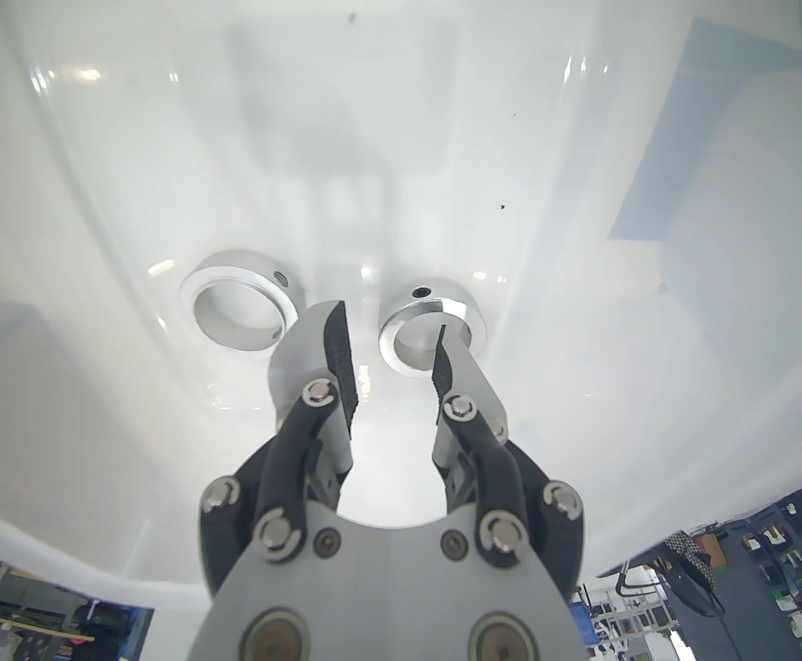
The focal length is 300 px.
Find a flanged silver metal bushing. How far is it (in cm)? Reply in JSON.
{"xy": [410, 322], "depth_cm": 13.9}
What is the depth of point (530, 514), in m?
0.069
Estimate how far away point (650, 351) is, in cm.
17.3
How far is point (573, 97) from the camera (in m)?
0.091
